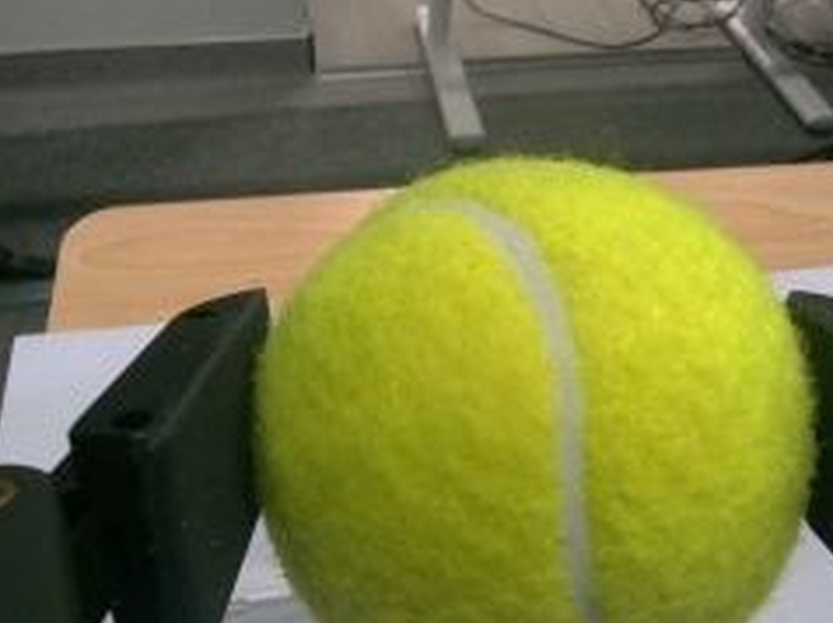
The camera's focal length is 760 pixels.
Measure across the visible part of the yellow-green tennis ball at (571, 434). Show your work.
True size ≈ 6.6 cm
Edges: (260, 434), (810, 434)
Apparent size = 810 − 260 = 550 px
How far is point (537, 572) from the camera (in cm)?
7.8
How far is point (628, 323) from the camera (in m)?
0.077
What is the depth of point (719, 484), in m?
0.080
